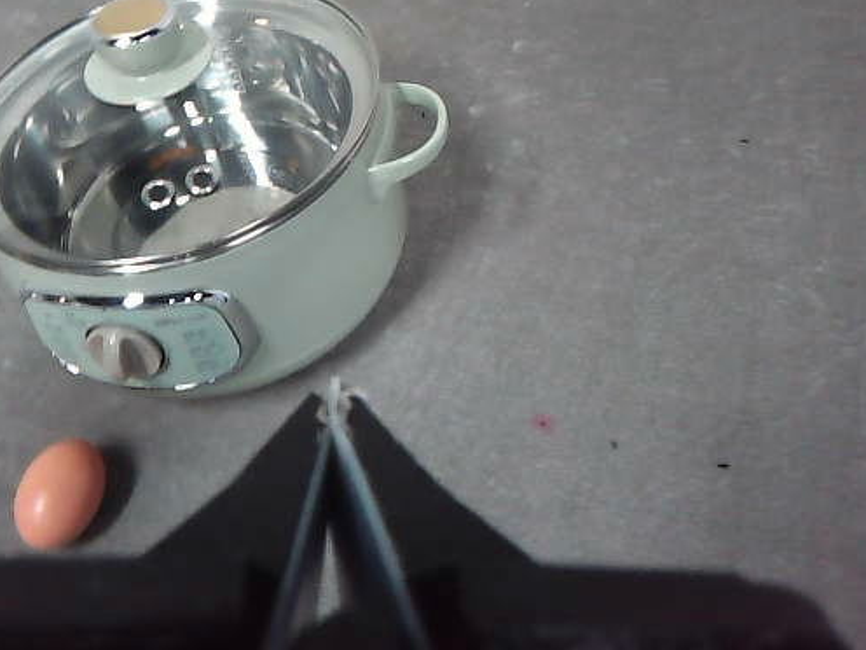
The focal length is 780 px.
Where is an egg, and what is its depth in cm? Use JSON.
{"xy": [60, 491], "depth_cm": 40.8}
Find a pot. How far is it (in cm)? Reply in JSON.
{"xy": [180, 177], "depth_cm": 53.3}
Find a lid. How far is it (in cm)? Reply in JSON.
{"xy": [184, 116], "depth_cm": 50.3}
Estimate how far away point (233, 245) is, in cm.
36.6
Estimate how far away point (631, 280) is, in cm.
47.4
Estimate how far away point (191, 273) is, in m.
0.367
